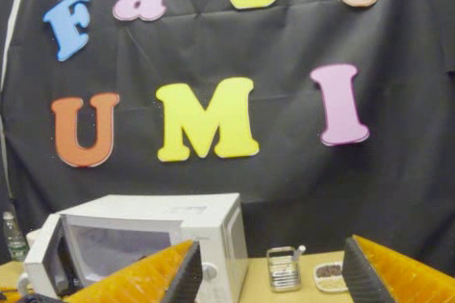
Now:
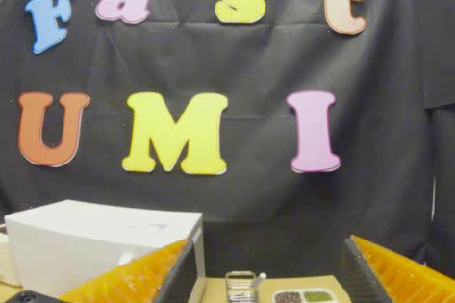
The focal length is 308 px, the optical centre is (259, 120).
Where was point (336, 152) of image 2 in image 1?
[364, 122]
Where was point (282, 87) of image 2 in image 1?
[304, 64]
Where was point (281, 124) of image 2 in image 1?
[307, 100]
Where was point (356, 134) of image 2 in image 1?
[382, 102]
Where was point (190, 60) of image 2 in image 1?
[212, 48]
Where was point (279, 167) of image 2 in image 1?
[310, 142]
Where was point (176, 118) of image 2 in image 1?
[205, 106]
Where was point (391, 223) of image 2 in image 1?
[427, 189]
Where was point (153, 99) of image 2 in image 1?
[180, 90]
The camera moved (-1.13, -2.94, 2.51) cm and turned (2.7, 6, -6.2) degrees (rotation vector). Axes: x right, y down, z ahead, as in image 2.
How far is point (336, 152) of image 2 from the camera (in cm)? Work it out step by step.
Match in image 1: (364, 122)
Lens distortion: too large to triangulate
Depth ≈ 101.7 cm
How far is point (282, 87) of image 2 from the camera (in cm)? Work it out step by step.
Match in image 1: (304, 64)
Lens distortion: too large to triangulate
Depth ≈ 105.9 cm
